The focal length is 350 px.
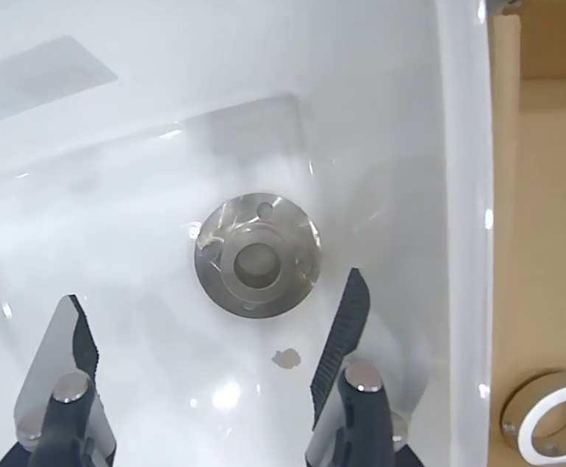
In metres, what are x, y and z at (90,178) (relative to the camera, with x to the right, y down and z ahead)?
(-0.093, -0.026, 0.161)

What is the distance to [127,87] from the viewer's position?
0.15 metres

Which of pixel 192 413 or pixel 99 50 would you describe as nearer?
pixel 99 50

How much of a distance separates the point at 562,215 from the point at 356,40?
0.402 ft

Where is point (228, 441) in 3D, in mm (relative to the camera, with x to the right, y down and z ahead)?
(-31, 121, 190)

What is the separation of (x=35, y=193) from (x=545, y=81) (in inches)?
9.28

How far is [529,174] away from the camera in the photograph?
6.78 inches

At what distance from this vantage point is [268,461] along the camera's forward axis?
0.19 m

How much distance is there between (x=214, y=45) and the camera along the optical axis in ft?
0.51

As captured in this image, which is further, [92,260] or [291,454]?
[291,454]

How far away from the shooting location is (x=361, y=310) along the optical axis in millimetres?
101

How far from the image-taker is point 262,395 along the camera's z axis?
0.19m

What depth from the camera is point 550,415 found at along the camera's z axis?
193 mm

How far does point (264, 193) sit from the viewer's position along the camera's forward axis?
0.17m

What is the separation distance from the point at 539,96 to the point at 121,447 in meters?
0.28

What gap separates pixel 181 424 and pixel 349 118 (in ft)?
0.60

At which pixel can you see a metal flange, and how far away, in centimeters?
(257,261), 17.1 centimeters

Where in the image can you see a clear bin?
(455, 106)
